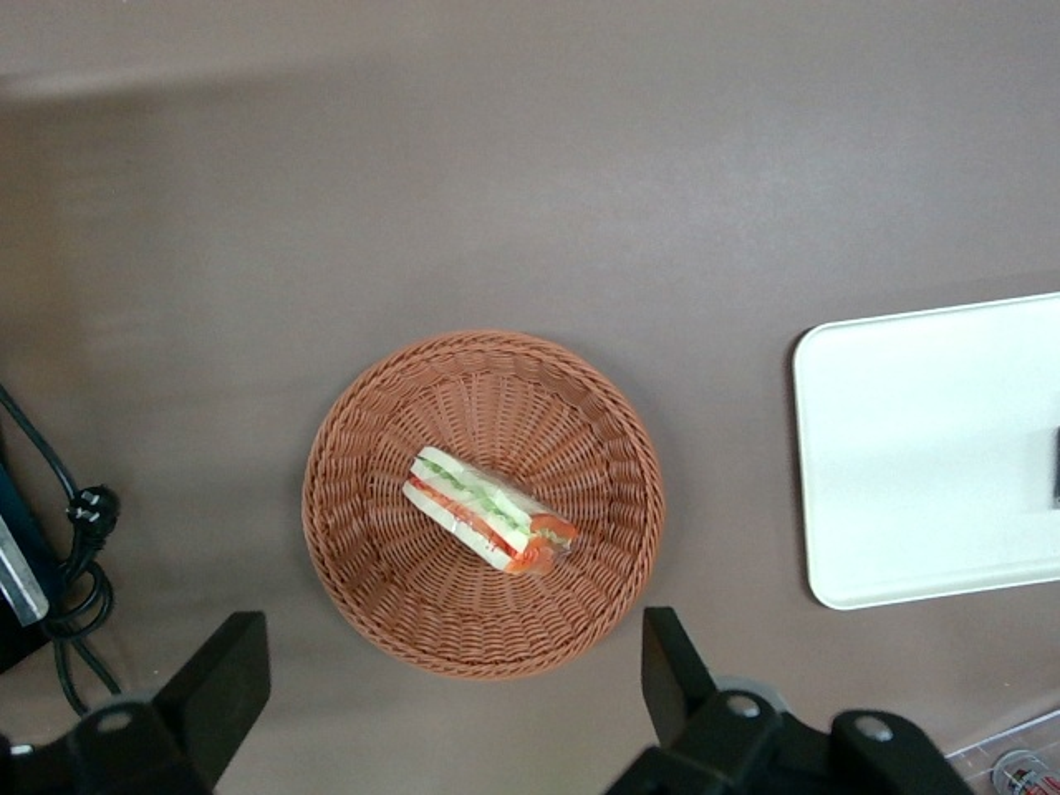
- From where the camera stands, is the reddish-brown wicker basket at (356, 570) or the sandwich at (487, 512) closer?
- The sandwich
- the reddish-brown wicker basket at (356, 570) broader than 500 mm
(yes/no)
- No
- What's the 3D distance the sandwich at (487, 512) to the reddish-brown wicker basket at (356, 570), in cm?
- 15.3 cm
